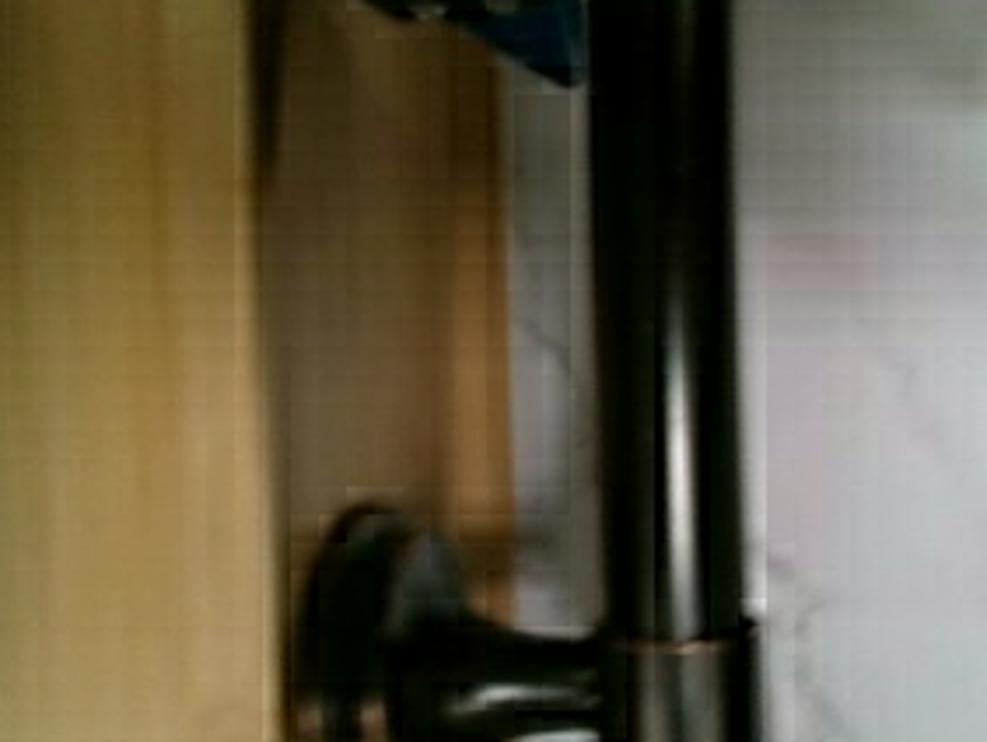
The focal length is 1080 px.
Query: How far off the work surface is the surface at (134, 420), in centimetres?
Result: 13.2
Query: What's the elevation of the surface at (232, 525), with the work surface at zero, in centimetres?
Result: 13.1
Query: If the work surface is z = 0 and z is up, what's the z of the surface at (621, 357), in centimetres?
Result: 9.0
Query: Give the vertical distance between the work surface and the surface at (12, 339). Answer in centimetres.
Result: 13.3
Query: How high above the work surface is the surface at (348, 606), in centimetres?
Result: 10.4
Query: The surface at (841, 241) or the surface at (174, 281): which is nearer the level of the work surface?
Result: surface at (841, 241)
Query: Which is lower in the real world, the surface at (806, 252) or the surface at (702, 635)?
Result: surface at (806, 252)
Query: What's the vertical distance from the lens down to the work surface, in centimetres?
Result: 23.7
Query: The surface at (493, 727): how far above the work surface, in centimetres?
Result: 9.3
